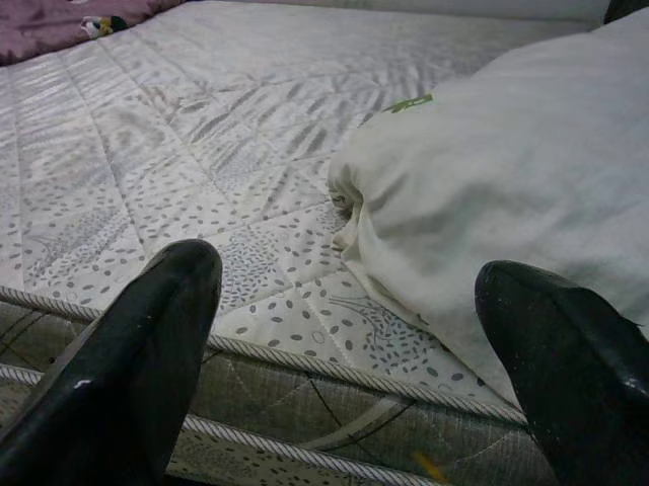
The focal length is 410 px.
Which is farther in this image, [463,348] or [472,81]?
[472,81]

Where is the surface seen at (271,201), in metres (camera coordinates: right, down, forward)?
(-0.059, -0.043, 0.441)

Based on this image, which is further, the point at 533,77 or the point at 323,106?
the point at 323,106

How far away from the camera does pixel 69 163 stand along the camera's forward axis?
1.635 feet

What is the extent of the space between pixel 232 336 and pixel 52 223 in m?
0.240

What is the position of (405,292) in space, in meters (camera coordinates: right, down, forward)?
(0.056, 0.035, 0.293)

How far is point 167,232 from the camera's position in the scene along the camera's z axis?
15.57 inches

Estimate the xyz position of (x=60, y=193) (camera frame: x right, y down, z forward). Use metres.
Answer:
(-0.287, -0.053, 0.444)

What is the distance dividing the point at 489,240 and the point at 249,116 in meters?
0.469

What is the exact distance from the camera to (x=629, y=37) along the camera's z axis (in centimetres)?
37.5

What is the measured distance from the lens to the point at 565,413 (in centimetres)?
6.8

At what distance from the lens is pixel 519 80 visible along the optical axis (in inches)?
12.44

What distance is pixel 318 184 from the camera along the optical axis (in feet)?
1.549

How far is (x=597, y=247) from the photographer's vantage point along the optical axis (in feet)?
0.695

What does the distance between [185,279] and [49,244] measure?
37.7 centimetres

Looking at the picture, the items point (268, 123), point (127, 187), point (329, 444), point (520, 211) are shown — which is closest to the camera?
point (520, 211)

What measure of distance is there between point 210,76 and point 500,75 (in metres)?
0.588

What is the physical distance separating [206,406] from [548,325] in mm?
287

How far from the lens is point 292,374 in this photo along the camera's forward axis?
0.286 metres

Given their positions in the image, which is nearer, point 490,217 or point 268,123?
point 490,217

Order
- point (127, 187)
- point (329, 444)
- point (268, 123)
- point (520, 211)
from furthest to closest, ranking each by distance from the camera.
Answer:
1. point (268, 123)
2. point (127, 187)
3. point (329, 444)
4. point (520, 211)

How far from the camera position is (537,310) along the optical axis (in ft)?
0.250

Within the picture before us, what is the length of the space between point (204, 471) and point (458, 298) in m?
0.292
